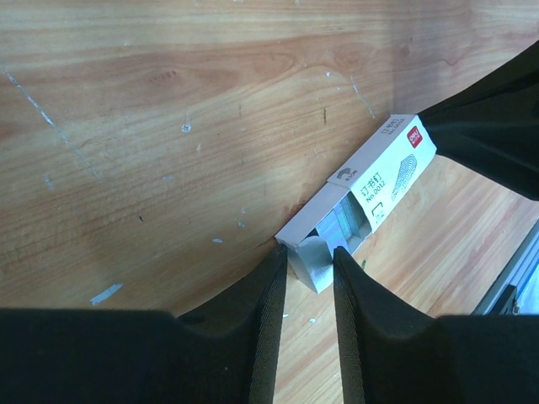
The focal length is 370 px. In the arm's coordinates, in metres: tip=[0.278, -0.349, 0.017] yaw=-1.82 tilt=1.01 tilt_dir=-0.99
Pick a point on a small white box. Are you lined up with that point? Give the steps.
Small white box: at (341, 216)
Where the gripper would land if lowered vertically: (307, 250)
Offset right in the image ≈ 0.016 m
Offset up in the image ≈ 0.012 m
Image right, in the arm's axes = (cos(yaw), sin(yaw)) = (cos(-1.82), sin(-1.82)) = (-0.247, -0.969)
Image up, in the arm's axes = (-sin(yaw), cos(yaw)) = (0.969, -0.247)
Move = offset right · image right + offset up · image up = 0.016 · (-0.247, -0.969) + 0.012 · (0.969, -0.247) = (0.008, -0.018) m
Target = tip + move = (0.278, -0.349) + (0.008, -0.018) = (0.286, -0.367) m
Distance to move = √(0.008² + (-0.018)²) = 0.01970 m
Lined up (within 0.02 m)? 0.01970 < 0.02, so yes
